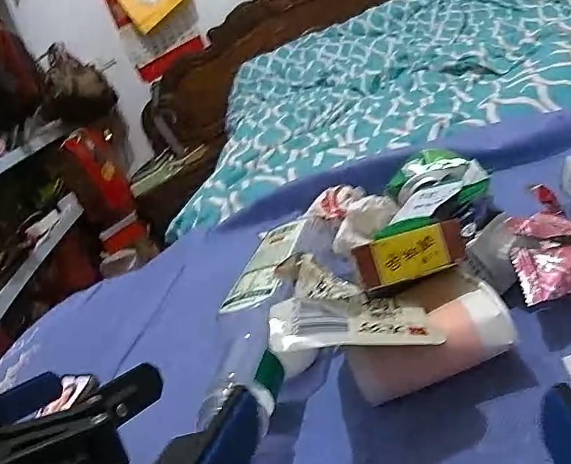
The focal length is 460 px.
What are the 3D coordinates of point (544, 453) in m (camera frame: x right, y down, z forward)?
(0.110, 0.097, 0.159)

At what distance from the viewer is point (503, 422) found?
0.185 meters

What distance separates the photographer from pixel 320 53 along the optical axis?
6.125 feet

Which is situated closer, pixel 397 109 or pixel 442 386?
pixel 442 386

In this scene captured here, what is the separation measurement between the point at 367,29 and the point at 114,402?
2024 millimetres

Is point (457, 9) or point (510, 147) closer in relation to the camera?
point (510, 147)

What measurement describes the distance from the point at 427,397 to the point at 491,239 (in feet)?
0.326

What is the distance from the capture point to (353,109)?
1.117m

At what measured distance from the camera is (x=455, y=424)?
0.650ft

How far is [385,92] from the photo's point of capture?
113.3cm

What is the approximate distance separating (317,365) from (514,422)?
0.138m

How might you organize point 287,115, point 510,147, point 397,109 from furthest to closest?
point 287,115
point 397,109
point 510,147

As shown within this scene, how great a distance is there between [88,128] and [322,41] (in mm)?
1181

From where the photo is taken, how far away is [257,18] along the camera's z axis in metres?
2.086

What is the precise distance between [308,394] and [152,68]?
2.250 metres

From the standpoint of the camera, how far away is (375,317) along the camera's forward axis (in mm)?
204

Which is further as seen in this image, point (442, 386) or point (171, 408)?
point (171, 408)

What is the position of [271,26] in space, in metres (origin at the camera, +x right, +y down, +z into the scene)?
(-0.113, -1.001, 2.087)

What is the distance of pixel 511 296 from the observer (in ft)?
0.853

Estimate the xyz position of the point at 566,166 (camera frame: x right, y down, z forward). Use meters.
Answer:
(0.214, -0.056, 0.305)

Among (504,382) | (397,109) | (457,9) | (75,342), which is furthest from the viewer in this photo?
(457,9)

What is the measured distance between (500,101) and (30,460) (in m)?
0.675

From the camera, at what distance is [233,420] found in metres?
0.097
